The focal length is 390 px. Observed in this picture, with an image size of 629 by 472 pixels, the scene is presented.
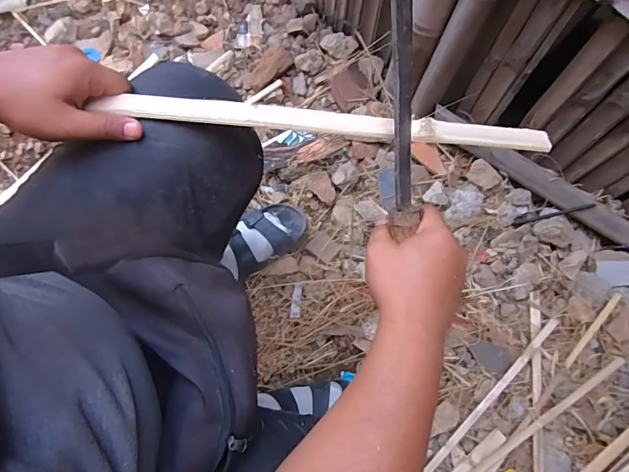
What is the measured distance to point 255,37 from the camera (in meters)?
0.853

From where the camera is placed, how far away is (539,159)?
74.3 cm

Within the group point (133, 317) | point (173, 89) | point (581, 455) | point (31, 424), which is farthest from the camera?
point (581, 455)

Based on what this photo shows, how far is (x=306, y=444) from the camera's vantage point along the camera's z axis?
29.5cm

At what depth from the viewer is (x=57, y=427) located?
259 mm

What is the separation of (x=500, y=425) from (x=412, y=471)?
0.494 meters

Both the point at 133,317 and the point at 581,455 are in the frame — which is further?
the point at 581,455

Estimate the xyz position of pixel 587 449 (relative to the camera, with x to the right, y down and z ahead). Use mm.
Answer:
(456, 356, 658)

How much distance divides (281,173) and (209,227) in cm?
38.3

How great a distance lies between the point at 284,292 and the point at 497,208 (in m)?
0.437

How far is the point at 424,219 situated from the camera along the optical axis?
1.180 ft

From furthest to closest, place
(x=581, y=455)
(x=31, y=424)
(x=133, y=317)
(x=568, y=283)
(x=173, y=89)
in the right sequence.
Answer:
(x=568, y=283) > (x=581, y=455) > (x=173, y=89) > (x=133, y=317) > (x=31, y=424)

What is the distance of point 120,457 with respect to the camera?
11.09 inches

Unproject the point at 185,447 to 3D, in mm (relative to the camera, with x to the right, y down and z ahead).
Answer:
(-103, 169, 314)

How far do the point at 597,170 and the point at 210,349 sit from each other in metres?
0.729

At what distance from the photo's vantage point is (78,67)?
33.9 centimetres

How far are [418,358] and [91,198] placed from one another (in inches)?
12.58

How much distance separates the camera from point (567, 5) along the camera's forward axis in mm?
537

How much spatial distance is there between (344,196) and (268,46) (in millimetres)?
362

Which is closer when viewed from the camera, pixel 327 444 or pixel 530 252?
pixel 327 444

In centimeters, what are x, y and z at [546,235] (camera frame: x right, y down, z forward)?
(43.2, -0.1, 73.5)

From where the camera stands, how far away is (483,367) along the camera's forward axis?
70.8 centimetres

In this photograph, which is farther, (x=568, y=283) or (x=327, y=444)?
(x=568, y=283)
